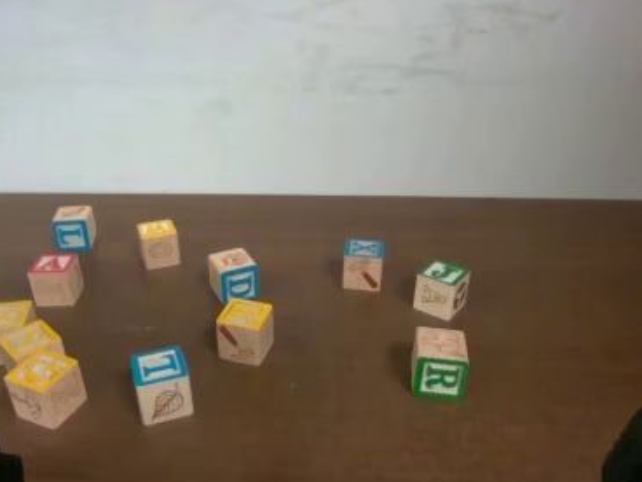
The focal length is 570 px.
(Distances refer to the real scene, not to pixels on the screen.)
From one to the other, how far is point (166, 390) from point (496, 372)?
0.211 metres

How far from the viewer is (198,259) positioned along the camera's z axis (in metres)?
0.498

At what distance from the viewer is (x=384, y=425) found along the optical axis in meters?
0.329

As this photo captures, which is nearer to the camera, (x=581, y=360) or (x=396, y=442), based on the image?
(x=396, y=442)

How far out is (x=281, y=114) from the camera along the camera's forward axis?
1.941 feet

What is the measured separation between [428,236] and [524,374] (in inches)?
7.88

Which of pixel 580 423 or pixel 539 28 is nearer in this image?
pixel 580 423

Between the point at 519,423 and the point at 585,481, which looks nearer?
the point at 585,481

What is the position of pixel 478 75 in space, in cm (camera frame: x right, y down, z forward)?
(15.6, -16.4, 58.1)

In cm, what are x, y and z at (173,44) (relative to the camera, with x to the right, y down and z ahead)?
(-14.6, -19.3, 55.5)

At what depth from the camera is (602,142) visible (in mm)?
618

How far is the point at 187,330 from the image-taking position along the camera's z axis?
0.404m

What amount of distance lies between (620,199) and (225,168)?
0.433m

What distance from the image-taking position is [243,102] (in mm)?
584

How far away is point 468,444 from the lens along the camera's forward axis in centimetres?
31.8

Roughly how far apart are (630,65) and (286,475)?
525 millimetres

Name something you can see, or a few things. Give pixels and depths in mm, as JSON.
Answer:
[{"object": "block", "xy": [56, 278], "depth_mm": 417}]

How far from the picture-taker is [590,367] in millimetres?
383
